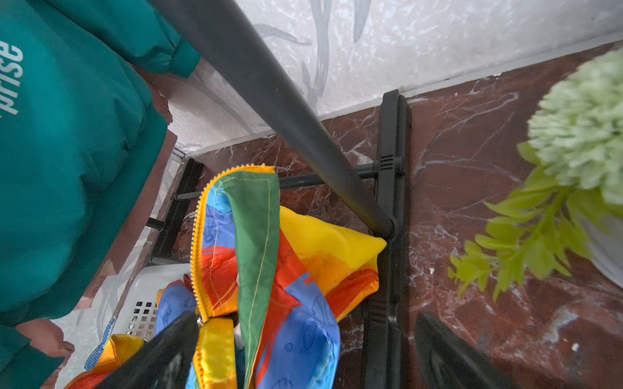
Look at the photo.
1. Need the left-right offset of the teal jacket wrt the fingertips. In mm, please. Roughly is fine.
226 millimetres left.
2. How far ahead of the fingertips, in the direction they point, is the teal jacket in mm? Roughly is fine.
162 millimetres.
